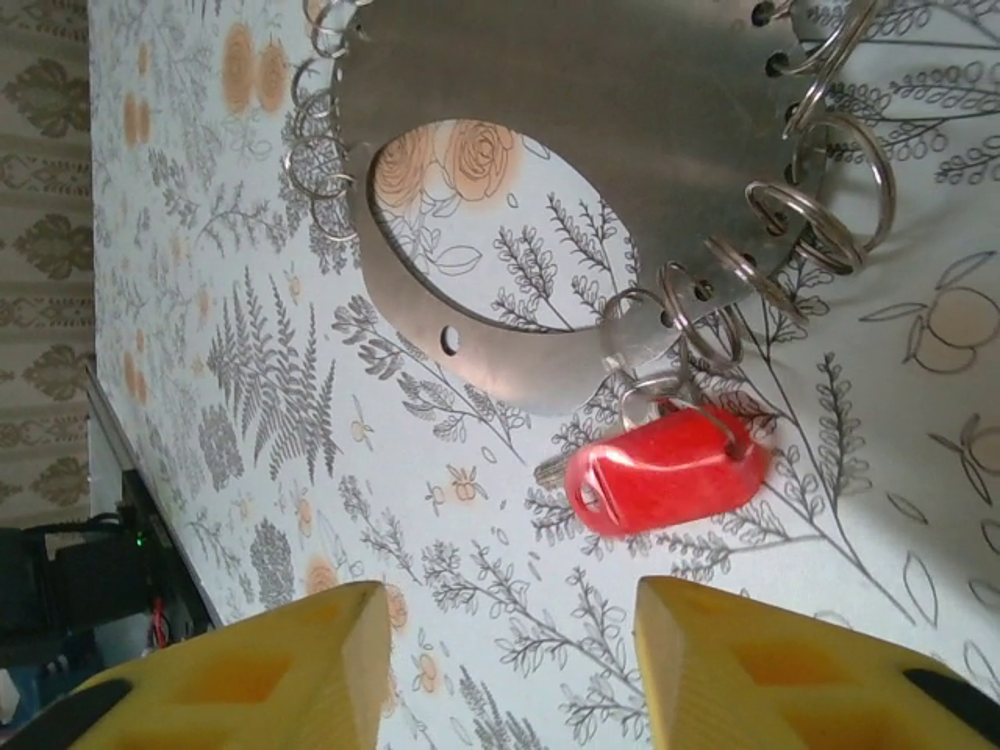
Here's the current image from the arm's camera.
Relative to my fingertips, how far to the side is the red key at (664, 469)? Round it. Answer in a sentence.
The left/right displacement of the red key at (664, 469) relative to the tool tip is 3 centimetres to the right.
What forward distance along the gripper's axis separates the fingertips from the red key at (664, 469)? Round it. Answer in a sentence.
The forward offset of the red key at (664, 469) from the gripper's fingertips along the tool axis is 3 centimetres.
